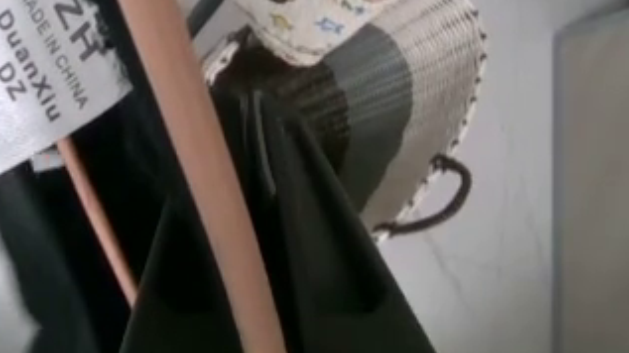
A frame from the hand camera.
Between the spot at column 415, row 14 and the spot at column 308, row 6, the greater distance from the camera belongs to the spot at column 415, row 14.
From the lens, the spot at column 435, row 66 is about 1.07 metres away.
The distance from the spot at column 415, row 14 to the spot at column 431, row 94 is 0.13 metres.
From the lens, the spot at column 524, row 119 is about 1.63 metres away.
